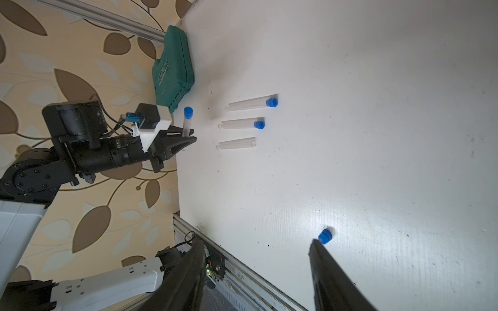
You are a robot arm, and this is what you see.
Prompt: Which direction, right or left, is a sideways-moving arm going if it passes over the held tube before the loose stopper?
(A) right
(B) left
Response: A

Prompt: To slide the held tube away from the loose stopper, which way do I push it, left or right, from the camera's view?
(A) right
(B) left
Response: B

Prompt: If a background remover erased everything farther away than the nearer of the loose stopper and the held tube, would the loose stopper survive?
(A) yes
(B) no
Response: A

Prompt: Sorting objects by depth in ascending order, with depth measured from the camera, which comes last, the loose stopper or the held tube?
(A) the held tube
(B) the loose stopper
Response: A

